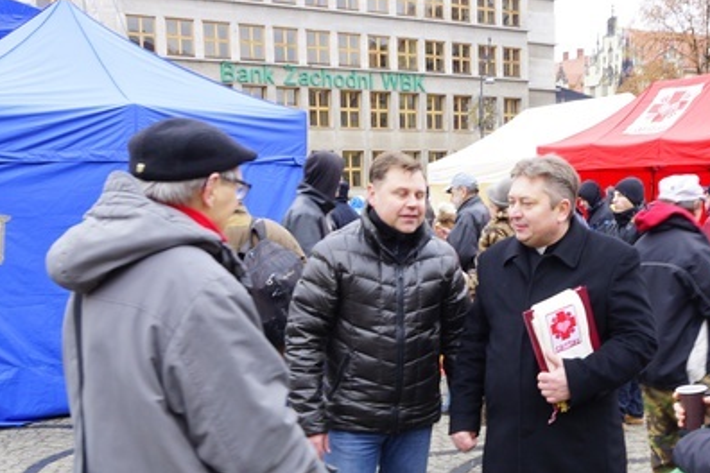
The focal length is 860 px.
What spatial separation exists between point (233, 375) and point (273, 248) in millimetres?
3098

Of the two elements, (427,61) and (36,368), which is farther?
(427,61)

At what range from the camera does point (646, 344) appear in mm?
3011

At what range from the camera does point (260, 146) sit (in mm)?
9334

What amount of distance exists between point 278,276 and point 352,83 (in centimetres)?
4978

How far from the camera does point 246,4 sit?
168 ft

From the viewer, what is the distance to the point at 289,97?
52.6m

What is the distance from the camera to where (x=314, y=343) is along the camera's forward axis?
3.40 meters

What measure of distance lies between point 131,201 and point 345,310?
4.99ft

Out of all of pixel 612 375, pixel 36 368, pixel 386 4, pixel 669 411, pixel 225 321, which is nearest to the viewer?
pixel 225 321

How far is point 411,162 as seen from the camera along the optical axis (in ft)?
11.2

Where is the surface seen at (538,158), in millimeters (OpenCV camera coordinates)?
(703, -298, 3256)

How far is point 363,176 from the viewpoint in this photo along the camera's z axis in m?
53.6

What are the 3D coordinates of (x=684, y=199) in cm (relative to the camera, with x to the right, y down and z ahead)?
(219, -25, 555)

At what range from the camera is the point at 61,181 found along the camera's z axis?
850 cm

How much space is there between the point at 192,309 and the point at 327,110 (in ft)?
172

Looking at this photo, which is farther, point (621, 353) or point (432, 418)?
point (432, 418)

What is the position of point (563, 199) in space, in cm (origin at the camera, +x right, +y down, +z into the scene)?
(76, -14, 310)

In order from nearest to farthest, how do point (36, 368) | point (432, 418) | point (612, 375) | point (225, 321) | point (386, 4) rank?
1. point (225, 321)
2. point (612, 375)
3. point (432, 418)
4. point (36, 368)
5. point (386, 4)

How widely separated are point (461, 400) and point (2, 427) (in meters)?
6.25

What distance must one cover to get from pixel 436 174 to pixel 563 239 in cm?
1651

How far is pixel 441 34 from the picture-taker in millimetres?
56794
